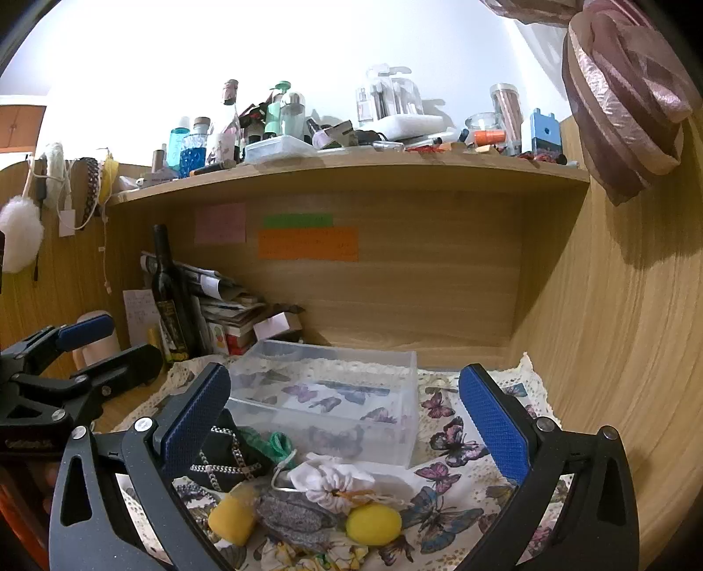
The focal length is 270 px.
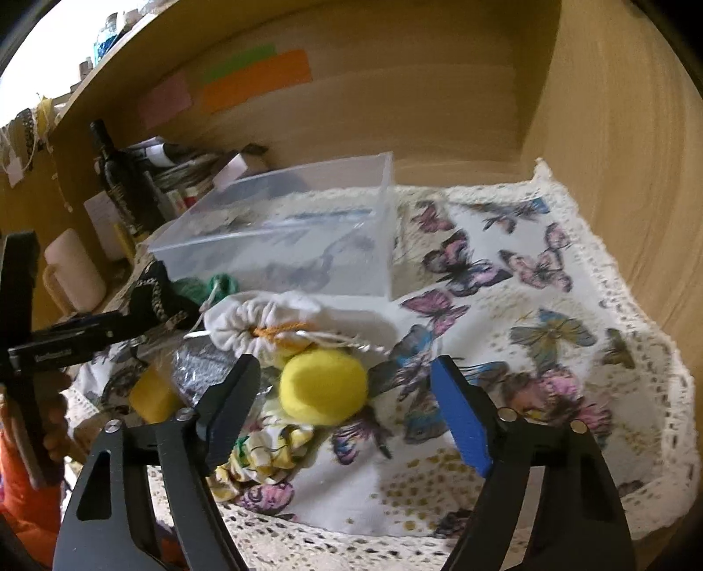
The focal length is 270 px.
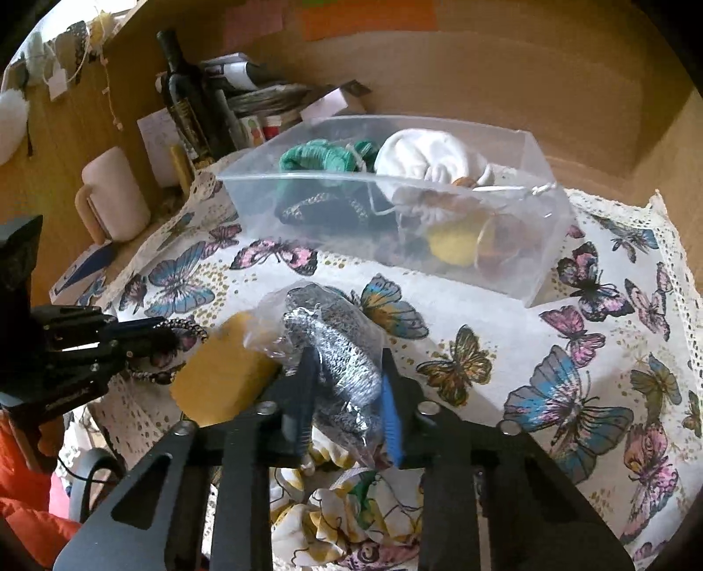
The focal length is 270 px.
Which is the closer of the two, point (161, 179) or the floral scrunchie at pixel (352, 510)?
the floral scrunchie at pixel (352, 510)

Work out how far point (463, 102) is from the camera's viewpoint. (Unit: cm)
28.3 centimeters

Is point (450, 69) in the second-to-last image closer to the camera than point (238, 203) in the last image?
no

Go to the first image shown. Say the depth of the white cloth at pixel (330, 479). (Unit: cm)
19.4 centimeters

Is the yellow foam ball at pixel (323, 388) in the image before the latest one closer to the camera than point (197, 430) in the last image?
no

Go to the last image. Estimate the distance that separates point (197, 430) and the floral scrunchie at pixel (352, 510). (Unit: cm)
6.2 centimeters

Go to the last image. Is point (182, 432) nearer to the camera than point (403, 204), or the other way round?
point (182, 432)

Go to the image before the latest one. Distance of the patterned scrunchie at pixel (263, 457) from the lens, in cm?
11.0 centimeters

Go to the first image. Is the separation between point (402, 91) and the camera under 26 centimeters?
no

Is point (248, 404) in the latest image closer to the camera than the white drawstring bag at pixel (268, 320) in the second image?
yes

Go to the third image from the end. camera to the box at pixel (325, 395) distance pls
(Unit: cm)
41.0 centimeters

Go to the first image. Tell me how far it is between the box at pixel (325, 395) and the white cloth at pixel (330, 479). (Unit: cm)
21.7 centimeters

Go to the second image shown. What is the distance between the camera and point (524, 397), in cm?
12.5 centimeters

